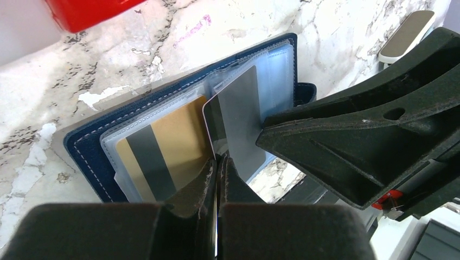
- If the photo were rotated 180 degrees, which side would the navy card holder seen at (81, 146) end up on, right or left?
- right
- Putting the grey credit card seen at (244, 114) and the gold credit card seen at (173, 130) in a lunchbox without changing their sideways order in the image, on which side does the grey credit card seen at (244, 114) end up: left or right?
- right
